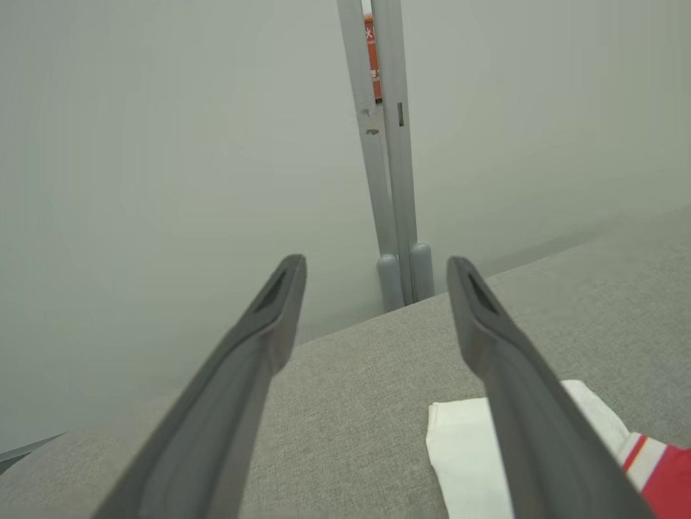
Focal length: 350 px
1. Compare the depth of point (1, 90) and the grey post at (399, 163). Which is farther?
the grey post at (399, 163)
